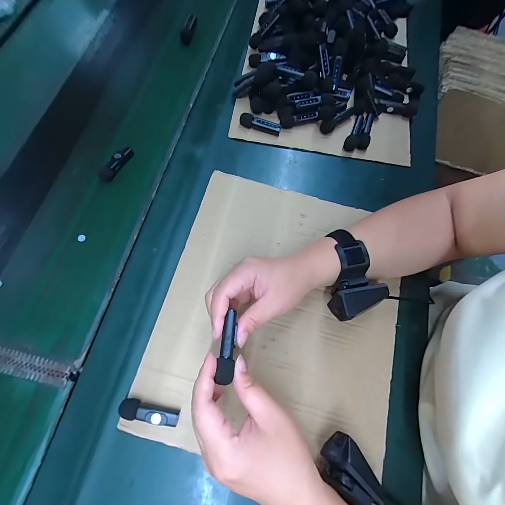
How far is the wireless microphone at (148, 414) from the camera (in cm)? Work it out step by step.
Opposite edges: (118, 406), (178, 418)
Physical size parallel to the image plane ≈ 6.8 cm
Size in the image = √((178 - 118)² + (418 - 406)²) = 61 px
Focal length ≈ 260 px
Distance from the camera = focal length × physical size / size in the image = 260 × 6.8 / 61 = 29.0 cm
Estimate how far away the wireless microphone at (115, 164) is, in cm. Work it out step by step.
Opposite edges: (129, 147), (101, 180)
Physical size parallel to the image plane ≈ 6.7 cm
Size in the image = √((129 - 101)² + (180 - 147)²) = 43 px
Distance from the camera = focal length × physical size / size in the image = 260 × 6.7 / 43 = 40.5 cm
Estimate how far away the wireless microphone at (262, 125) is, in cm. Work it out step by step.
Opposite edges: (239, 117), (279, 132)
Physical size parallel to the image plane ≈ 6.8 cm
Size in the image = √((279 - 239)² + (132 - 117)²) = 43 px
Distance from the camera = focal length × physical size / size in the image = 260 × 6.8 / 43 = 41.1 cm
